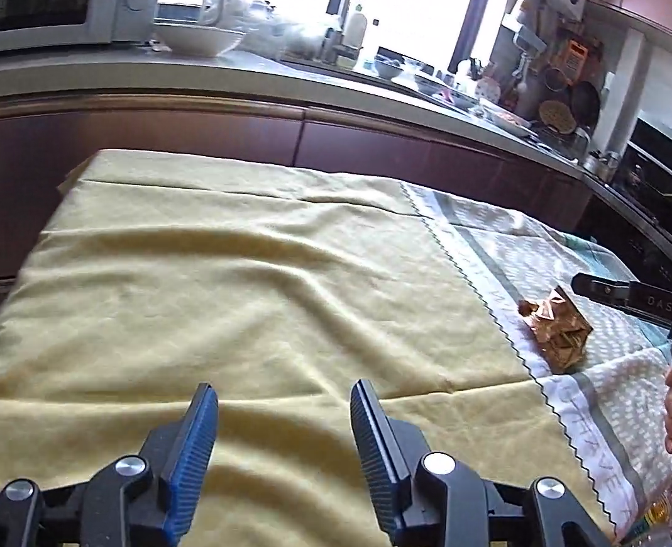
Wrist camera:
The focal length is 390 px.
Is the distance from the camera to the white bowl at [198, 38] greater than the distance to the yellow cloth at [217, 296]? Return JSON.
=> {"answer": true}
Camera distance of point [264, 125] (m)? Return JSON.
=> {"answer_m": 0.623}
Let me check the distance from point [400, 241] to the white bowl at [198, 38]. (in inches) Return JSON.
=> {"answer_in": 21.7}
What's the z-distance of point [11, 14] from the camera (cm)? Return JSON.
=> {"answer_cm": 38.4}
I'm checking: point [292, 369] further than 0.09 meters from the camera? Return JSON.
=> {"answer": true}
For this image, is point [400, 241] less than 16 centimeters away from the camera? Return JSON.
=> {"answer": false}
